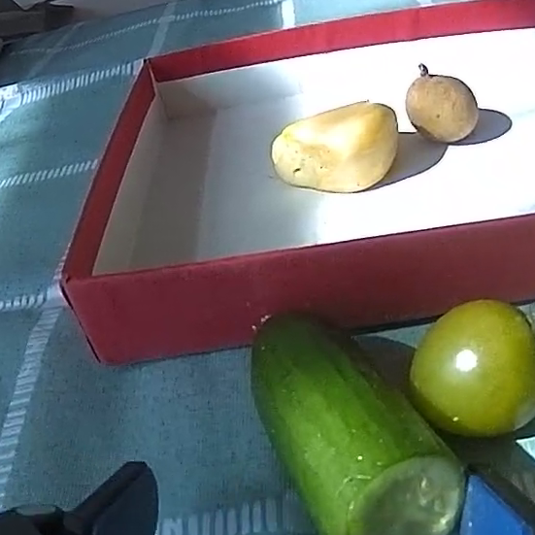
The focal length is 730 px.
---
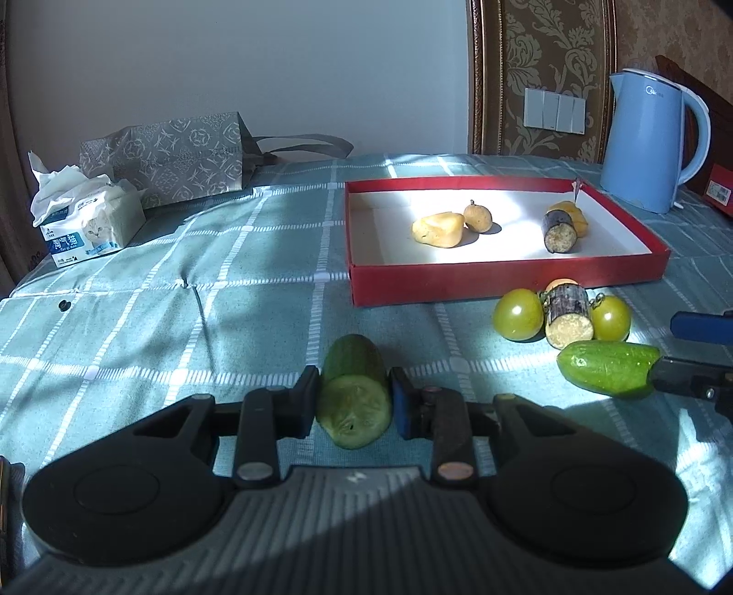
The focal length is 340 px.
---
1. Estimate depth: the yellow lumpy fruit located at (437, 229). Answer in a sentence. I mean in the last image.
The z-distance from the camera to the yellow lumpy fruit located at (437, 229) is 11.5in.
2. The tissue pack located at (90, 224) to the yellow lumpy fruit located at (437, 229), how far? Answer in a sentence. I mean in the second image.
The tissue pack located at (90, 224) and the yellow lumpy fruit located at (437, 229) are 15.8in apart.
